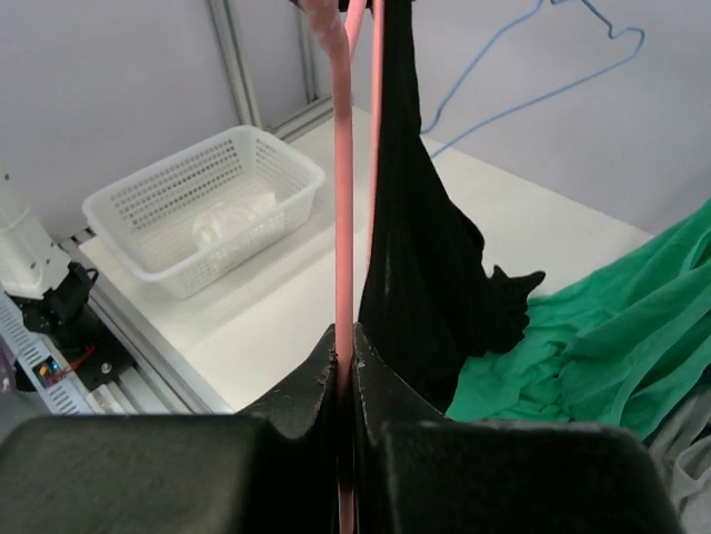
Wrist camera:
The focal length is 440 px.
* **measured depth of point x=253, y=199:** 30.3 in
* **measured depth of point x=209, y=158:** 33.0 in
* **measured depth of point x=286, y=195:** 33.2 in
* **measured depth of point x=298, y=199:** 27.9 in
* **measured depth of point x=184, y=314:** 27.2 in
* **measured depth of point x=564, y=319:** 25.1 in
